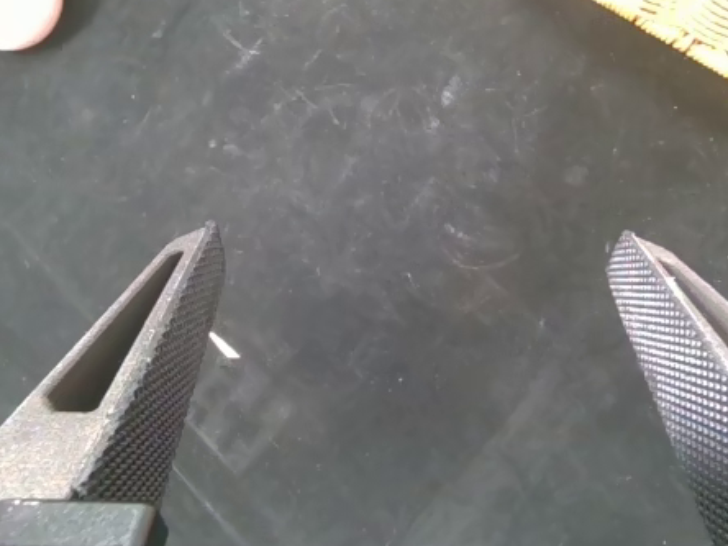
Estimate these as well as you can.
What's the depth to pixel (563, 171)?
=> The scene depth at pixel (563, 171) is 0.267 metres.
Is pixel (382, 436) farther from the camera than pixel (104, 535), or is it the other way around?
=> Measured from the camera, the farther of pixel (382, 436) and pixel (104, 535) is pixel (382, 436).
How far from the camera would you say pixel (282, 525) is?
=> Looking through the camera, pixel (282, 525) is about 0.266 metres away.
Could you figure out which of pixel (204, 4) and pixel (504, 168) is farther away?
=> For pixel (204, 4) versus pixel (504, 168), the deeper object is pixel (204, 4).
Distance of pixel (504, 168) relative to pixel (651, 107)?
=> A string stretched from pixel (651, 107) to pixel (504, 168) would measure 0.079 metres.
At what distance from the camera does pixel (651, 107) appear?
=> Relative to the camera, pixel (651, 107) sits at a depth of 0.263 metres.
how far away is pixel (563, 171) from pixel (204, 4)
=> Taking depth into account, pixel (204, 4) and pixel (563, 171) are 0.236 metres apart.
What is the Euclidean distance between pixel (282, 525) and pixel (104, 535)?
=> Pixel (282, 525) and pixel (104, 535) sit about 0.223 metres from each other.
